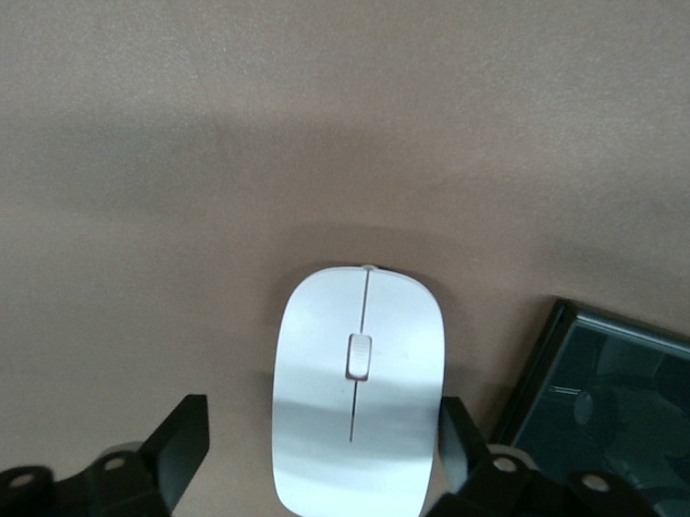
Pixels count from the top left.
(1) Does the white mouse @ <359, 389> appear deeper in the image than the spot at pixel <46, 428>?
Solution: no
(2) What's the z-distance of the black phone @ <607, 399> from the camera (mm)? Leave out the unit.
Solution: 136
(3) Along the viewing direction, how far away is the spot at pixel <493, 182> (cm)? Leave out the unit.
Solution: 13.3
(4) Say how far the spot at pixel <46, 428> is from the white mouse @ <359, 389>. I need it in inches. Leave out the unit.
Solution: 6.1
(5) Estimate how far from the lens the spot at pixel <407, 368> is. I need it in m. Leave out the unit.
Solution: 0.132
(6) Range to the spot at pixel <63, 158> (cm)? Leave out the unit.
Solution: 15.2
